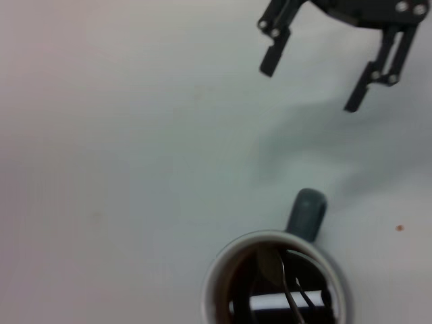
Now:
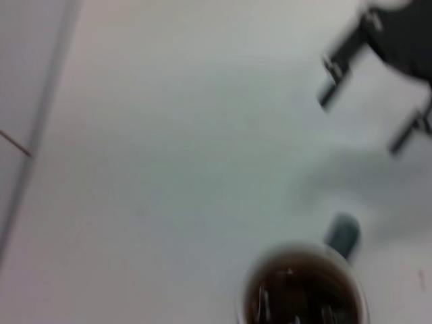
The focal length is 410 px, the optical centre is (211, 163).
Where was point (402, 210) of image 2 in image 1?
[370, 159]
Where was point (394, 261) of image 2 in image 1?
[369, 217]
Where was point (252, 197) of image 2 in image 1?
[210, 176]
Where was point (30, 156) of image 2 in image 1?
out of view
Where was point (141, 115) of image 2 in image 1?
[73, 106]
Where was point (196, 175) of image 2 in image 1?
[146, 164]
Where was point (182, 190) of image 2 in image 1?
[135, 182]
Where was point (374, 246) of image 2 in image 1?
[347, 204]
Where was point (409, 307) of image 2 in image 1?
[392, 264]
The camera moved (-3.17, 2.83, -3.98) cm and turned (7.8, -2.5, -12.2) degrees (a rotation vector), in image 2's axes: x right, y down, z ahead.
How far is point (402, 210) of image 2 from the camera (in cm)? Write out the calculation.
Same point in image 1: (370, 159)
Lens distortion: small
Corrected for the turn = (370, 159) rotated by (-7.8, 2.5, 12.2) degrees = (384, 252)
Shift in y = 252 - 210 = 42 px
Pixels from centre = 252 - 163 = 89 px
Depth = (focal length * move down - pixels from centre * move ahead) / shift = (410 * 2.83 - 89 * (-3.98)) / 42 = (1160.3 - (-354.22)) / 42 = 1514.52 / 42 = 36.1 cm
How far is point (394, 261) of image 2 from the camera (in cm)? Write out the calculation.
Same point in image 1: (369, 217)
Lens distortion: small
Corrected for the turn = (369, 217) rotated by (-7.8, 2.5, 12.2) degrees = (374, 313)
Shift in y = 313 - 261 = 52 px
Pixels from centre = 313 - 163 = 150 px
Depth = (focal length * move down - pixels from centre * move ahead) / shift = (410 * 2.83 - 150 * (-3.98)) / 52 = (1160.3 - (-597)) / 52 = 1757.3 / 52 = 33.8 cm
